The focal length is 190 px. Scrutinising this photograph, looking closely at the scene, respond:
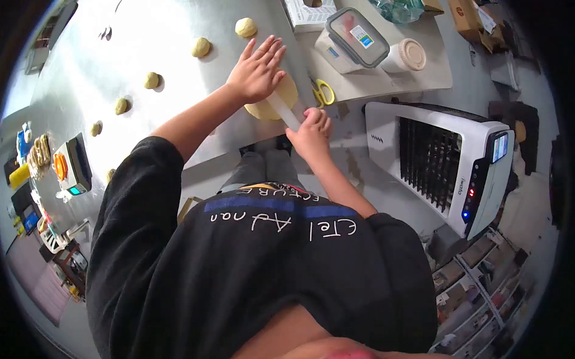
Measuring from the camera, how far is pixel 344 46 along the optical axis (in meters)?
0.26

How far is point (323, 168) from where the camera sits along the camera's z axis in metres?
0.37

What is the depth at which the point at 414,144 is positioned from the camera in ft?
2.38

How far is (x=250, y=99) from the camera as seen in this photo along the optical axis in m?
0.32

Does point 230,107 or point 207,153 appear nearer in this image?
point 230,107

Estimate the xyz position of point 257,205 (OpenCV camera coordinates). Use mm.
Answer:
(-31, 26, 190)

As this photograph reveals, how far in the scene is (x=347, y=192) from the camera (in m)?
0.37

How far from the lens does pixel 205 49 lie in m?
0.30

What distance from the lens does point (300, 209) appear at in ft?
0.69

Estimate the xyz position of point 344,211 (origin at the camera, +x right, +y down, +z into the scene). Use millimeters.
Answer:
(71, 40, 220)

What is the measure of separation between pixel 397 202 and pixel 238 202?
1860 millimetres

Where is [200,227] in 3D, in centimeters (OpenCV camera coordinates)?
(-8.0, 4.4, 15.4)

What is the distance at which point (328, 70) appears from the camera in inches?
16.01

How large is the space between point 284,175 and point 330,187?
63.9cm

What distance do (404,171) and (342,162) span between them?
52.3 centimetres

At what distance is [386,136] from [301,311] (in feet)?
3.49

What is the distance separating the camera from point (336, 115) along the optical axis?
47.26 inches

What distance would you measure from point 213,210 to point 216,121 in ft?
0.61

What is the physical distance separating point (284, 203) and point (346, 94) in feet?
1.21
